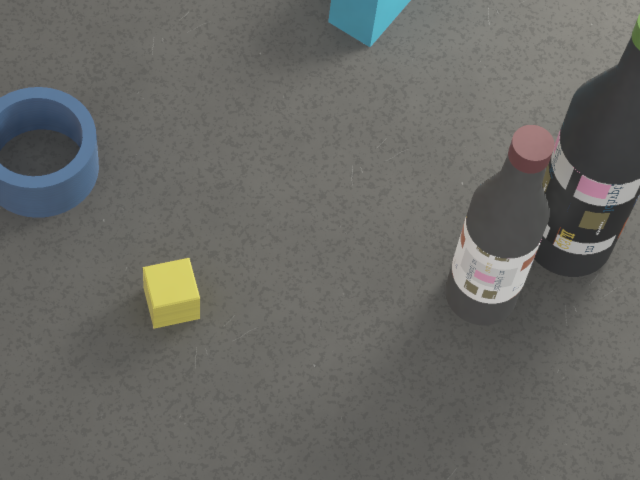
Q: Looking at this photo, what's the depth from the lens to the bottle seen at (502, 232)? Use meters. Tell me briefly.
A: Estimated at 1.20 m.
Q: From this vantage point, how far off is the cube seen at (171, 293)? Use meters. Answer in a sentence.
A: I'd estimate 1.28 m.
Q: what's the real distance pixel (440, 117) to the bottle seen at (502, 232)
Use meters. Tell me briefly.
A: Estimated: 0.25 m.
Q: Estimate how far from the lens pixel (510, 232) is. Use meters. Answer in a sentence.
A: I'd estimate 1.20 m.
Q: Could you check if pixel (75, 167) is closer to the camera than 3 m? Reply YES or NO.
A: YES
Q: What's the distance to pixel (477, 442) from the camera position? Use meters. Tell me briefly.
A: 1.27 m.
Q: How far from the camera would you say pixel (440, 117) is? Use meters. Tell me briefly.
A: Somewhere near 1.42 m.
